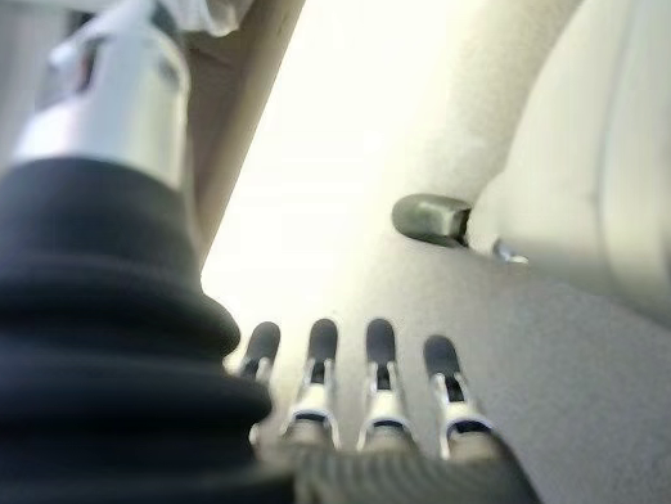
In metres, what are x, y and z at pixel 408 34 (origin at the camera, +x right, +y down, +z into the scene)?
(0.099, -0.300, 0.564)

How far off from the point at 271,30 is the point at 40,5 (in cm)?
21.9

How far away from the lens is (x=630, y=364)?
20.80 inches

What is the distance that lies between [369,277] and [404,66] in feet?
0.985

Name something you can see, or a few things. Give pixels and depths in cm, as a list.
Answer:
- carpet (595, 417): 53.6 cm

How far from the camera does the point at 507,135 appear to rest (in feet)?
1.798

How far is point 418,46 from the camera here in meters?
0.563

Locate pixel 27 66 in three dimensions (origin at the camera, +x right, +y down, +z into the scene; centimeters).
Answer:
(-31.0, -18.7, 41.6)

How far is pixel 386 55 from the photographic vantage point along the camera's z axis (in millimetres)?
571

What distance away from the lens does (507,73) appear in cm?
54.2

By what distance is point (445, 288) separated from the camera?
572 mm

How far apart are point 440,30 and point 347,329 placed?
43.7 centimetres

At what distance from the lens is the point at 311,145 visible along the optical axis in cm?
59.2

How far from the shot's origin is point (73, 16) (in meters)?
0.425

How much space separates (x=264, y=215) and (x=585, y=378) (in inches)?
19.41
